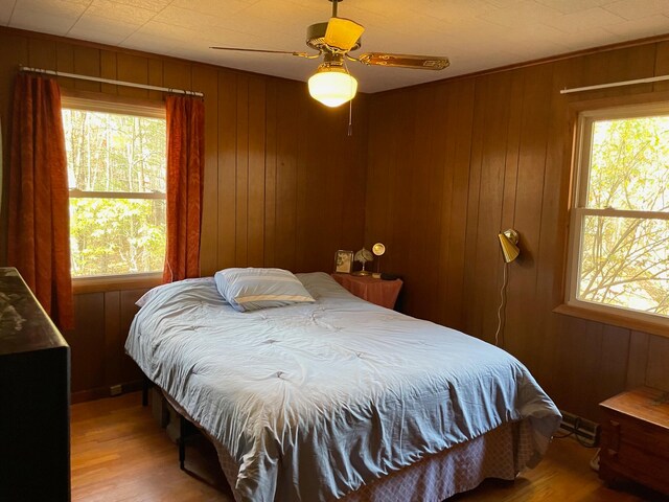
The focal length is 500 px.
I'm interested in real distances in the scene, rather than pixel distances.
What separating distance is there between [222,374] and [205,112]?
2.19 m

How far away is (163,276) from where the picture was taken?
3.58 metres

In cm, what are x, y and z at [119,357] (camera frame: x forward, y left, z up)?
(352, 152, -75)

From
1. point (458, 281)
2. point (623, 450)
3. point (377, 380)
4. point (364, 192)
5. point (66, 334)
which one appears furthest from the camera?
point (364, 192)

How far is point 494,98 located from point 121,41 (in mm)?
2542

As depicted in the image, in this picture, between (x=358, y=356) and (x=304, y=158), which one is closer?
(x=358, y=356)

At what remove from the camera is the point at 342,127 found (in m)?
4.46

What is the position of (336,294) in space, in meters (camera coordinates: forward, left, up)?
(3.75, -0.01, -0.33)

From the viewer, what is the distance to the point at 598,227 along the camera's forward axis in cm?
316

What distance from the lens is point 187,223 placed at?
3.59m

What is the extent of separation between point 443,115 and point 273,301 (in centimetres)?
199

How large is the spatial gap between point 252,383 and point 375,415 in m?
0.53

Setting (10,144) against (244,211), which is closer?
(10,144)

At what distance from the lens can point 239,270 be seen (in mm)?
3564

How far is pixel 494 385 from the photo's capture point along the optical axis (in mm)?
2432

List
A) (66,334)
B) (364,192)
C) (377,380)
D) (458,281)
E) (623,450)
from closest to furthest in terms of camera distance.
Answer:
(377,380) → (623,450) → (66,334) → (458,281) → (364,192)

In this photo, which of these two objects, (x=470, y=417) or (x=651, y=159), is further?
(x=651, y=159)

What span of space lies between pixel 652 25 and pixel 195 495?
328 centimetres

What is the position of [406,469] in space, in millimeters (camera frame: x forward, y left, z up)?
(2178, -313, -951)

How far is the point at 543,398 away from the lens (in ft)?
8.28

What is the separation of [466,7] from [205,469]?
8.76 feet

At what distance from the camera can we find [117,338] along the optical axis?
3500mm

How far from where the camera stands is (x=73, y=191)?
3260 mm
